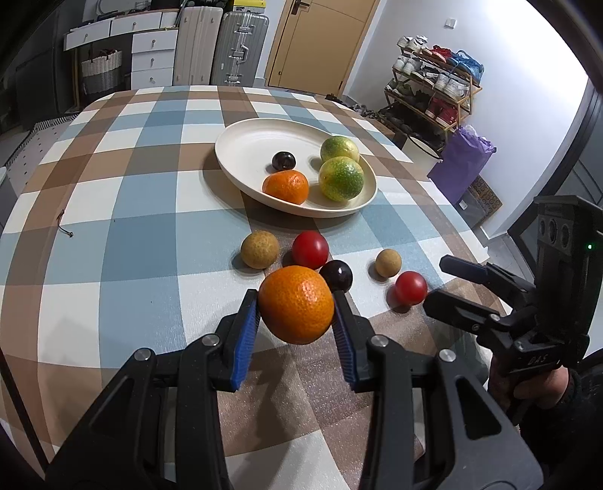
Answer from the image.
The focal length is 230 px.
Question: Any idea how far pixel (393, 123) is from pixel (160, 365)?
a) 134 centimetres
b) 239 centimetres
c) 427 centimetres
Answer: b) 239 centimetres

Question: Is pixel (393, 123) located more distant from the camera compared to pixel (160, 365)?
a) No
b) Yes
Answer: b) Yes

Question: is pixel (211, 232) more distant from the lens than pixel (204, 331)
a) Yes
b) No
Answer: a) Yes

